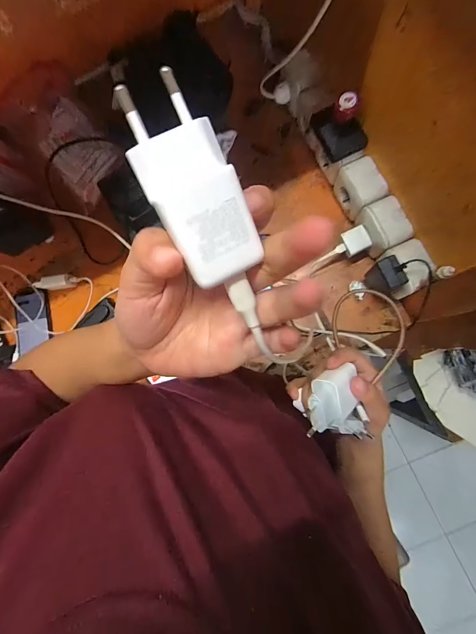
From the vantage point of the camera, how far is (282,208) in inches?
22.85

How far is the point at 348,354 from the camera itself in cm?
27.2

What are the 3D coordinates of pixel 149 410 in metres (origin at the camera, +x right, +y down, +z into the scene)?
(-0.072, 0.076, 0.240)

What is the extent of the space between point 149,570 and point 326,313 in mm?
476

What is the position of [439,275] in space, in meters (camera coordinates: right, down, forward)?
(0.299, -0.062, 0.435)

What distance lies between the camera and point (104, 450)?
206mm

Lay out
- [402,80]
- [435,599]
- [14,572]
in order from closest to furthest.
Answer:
1. [14,572]
2. [402,80]
3. [435,599]

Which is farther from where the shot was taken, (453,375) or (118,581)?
(453,375)

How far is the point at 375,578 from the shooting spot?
0.21 m

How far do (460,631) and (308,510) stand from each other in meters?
1.64

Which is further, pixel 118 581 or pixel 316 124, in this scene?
pixel 316 124

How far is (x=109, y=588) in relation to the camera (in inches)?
6.12

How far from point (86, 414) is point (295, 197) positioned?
52.4cm

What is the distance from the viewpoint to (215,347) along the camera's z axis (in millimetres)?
156

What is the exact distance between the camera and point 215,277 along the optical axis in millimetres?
123

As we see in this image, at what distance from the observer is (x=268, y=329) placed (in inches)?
6.01

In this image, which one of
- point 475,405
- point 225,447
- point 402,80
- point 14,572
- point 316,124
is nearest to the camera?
point 14,572

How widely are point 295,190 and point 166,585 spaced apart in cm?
60.1

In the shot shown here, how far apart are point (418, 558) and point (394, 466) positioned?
0.35 m

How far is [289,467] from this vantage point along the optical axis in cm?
21.9

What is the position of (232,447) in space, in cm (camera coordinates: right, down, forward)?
(-0.5, 10.3, 23.1)

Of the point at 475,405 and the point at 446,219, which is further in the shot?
the point at 475,405

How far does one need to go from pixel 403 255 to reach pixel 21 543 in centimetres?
54.8
